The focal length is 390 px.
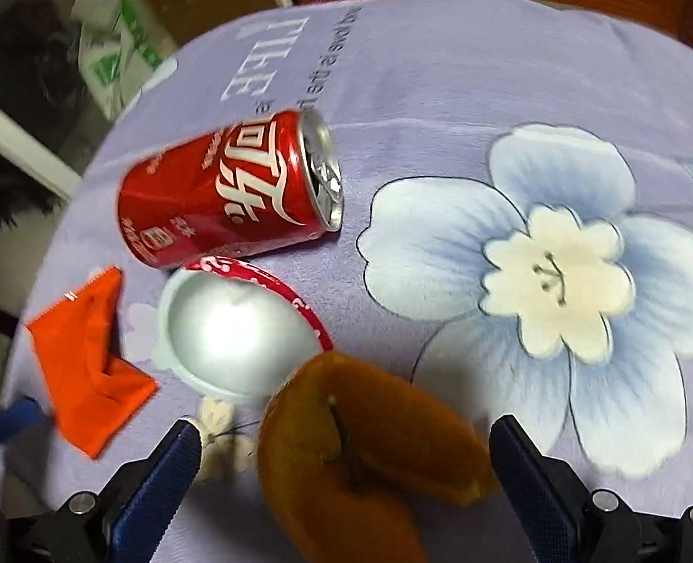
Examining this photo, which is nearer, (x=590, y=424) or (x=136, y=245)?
(x=590, y=424)

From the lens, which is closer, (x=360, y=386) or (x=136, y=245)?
(x=360, y=386)

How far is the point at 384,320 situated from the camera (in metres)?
0.152

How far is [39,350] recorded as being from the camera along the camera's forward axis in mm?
180

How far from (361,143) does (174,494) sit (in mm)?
175

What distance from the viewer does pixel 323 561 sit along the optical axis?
96 millimetres

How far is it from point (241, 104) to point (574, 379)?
24.8 centimetres

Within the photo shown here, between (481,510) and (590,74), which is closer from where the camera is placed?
(481,510)

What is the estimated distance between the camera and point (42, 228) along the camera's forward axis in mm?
1172

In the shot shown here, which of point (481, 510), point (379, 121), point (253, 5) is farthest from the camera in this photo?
point (253, 5)

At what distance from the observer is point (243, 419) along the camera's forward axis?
0.151m

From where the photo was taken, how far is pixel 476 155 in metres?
0.169

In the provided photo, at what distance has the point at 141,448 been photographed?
0.159 meters

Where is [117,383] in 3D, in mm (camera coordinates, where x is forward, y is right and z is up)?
(160, -113, -48)

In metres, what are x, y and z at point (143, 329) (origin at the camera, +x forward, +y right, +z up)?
(0.185, -0.109, -0.023)

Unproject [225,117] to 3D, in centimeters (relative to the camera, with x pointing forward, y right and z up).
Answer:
(23.5, -8.1, 11.2)

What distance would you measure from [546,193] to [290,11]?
0.279 metres

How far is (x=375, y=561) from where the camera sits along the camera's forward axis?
0.308 feet

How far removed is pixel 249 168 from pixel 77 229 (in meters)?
0.204

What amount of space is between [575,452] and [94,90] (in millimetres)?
1211

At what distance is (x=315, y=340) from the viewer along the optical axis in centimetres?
14.0

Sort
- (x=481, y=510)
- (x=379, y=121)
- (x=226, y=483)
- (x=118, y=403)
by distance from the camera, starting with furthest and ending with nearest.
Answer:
(x=379, y=121), (x=118, y=403), (x=226, y=483), (x=481, y=510)

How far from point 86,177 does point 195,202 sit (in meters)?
0.220
